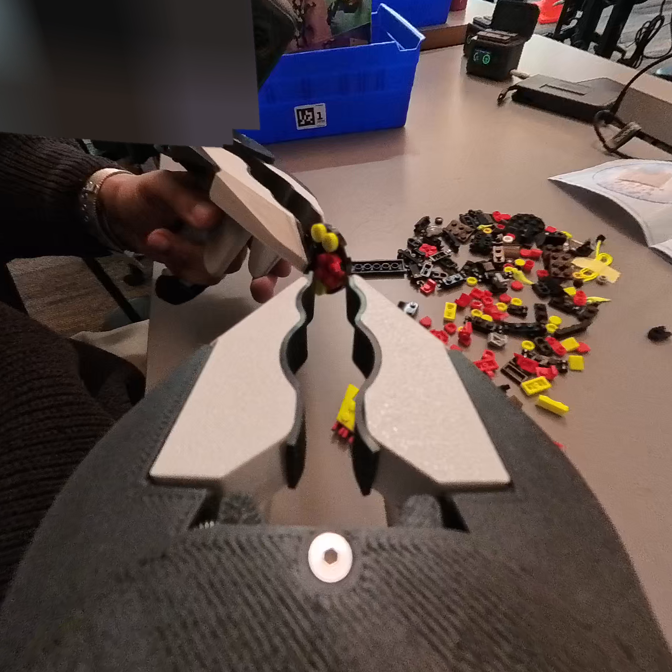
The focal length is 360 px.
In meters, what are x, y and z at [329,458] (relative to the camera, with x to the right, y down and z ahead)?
(-0.004, 0.072, 0.223)

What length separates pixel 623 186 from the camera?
33.9 centimetres

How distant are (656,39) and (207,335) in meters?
2.722

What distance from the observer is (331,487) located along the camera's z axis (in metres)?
0.213

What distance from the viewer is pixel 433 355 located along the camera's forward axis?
93mm

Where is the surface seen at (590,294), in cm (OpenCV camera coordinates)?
(20.4, -3.4, 28.7)

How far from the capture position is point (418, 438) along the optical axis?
0.073 metres

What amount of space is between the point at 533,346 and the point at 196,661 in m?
0.266

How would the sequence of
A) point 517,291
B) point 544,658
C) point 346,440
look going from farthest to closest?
point 517,291, point 346,440, point 544,658

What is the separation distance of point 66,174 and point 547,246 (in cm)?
38.7

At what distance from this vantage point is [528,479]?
66 mm

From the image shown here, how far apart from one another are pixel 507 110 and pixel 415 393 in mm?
582

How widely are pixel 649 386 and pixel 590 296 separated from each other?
80 millimetres

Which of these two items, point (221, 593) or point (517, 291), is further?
point (517, 291)

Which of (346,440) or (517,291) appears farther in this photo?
(517,291)

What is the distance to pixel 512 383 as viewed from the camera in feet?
0.806

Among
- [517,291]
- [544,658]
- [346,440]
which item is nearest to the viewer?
[544,658]

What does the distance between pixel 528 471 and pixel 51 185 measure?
0.332 metres

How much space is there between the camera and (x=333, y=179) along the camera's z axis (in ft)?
1.351

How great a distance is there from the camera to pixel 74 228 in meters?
0.266

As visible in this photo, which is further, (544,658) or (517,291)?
(517,291)

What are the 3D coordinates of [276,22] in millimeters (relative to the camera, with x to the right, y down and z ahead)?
(-35, -186, 199)

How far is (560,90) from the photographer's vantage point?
1.573 ft
